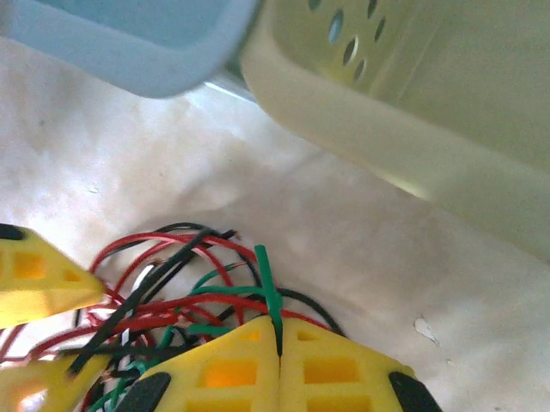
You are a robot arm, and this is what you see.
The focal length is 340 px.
Pixel (x=437, y=154) and pixel (x=307, y=178): which one is nearer to the camera? Return JSON.

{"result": "pixel (x=437, y=154)"}

Quick one: pixel (x=171, y=216) or pixel (x=448, y=342), which is farther out from the camera? Return JSON.

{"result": "pixel (x=171, y=216)"}

What's the 3D distance pixel (x=171, y=216) to pixel (x=412, y=31) (mm)? Return JSON.

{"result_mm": 133}

how far away is pixel (x=143, y=204) from pixel (x=448, y=342)
Give it in mm. Return JSON.

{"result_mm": 152}

Find which of pixel (x=165, y=319) and pixel (x=143, y=204) lies farther from the camera. Return JSON.

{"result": "pixel (x=143, y=204)"}

What is the depth value of pixel (x=412, y=31) (mm)? Return JSON.

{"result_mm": 127}

